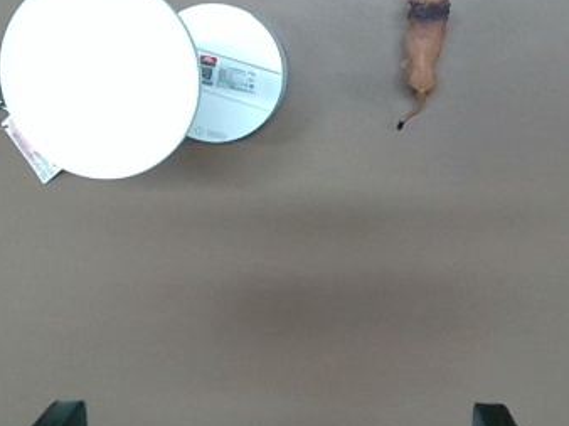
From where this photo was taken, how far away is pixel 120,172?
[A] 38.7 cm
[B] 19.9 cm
A
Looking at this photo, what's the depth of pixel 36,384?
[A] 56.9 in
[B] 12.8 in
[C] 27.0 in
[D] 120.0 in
C
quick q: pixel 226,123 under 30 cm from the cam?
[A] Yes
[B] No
B
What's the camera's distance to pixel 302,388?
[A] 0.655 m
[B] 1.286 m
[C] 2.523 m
A
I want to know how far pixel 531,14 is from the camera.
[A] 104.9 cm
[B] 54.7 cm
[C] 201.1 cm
B
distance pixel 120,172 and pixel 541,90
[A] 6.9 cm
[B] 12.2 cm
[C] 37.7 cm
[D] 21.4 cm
C
